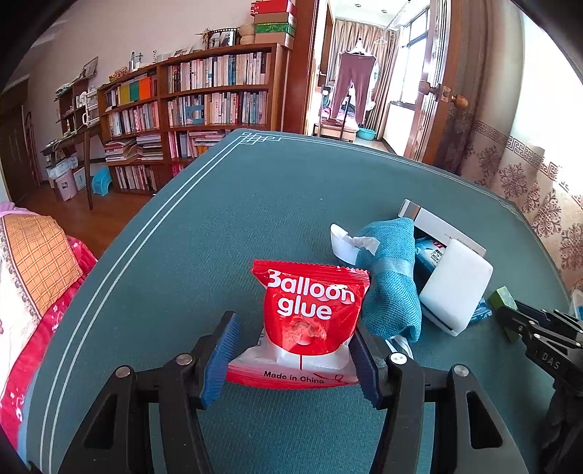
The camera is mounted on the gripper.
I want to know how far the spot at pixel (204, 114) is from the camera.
~112.5 centimeters
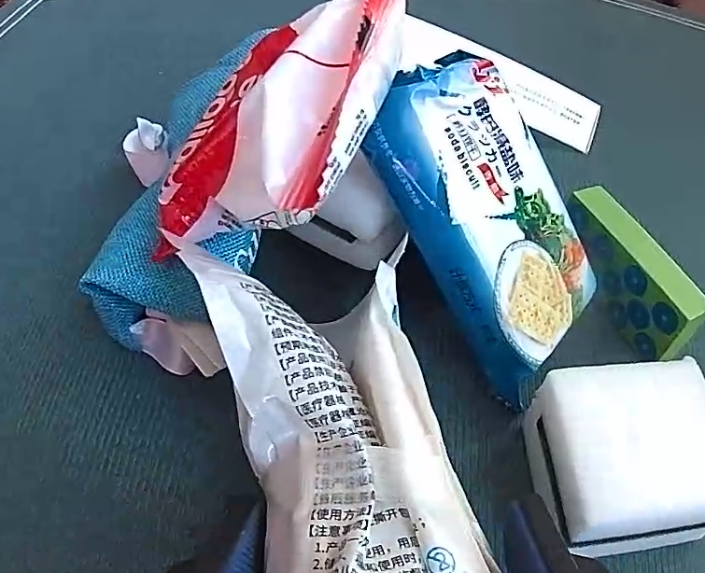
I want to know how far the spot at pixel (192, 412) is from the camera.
~15.3 centimeters
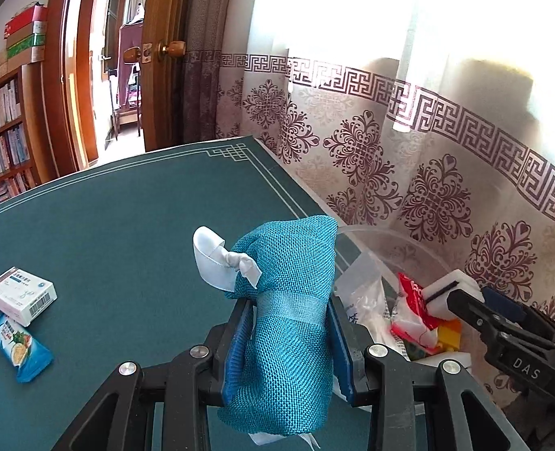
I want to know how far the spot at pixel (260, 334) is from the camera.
~9.0 centimeters
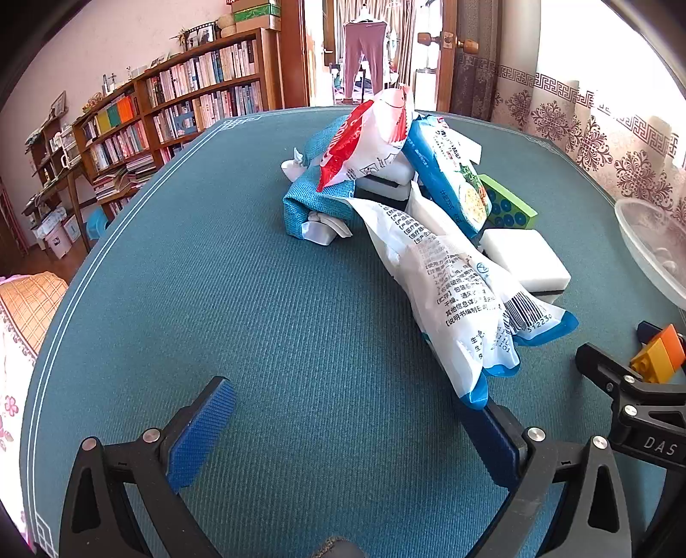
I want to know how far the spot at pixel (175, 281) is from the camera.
~15.4 centimeters
